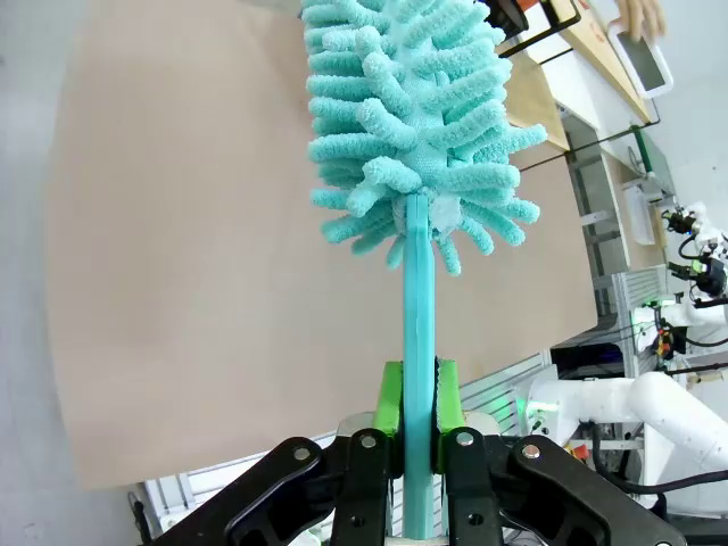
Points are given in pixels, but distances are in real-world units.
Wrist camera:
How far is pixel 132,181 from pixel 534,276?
approx 765 mm

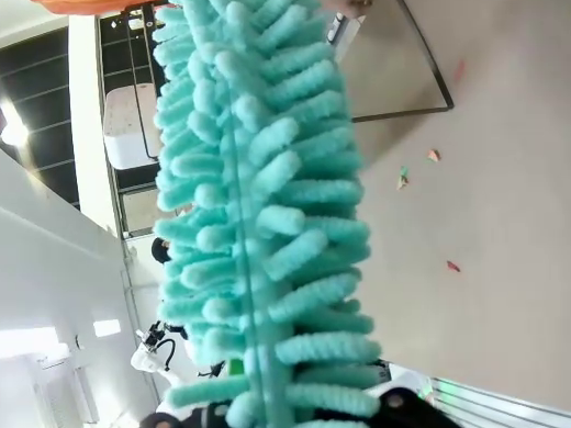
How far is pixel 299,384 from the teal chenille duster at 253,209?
approx 53 mm

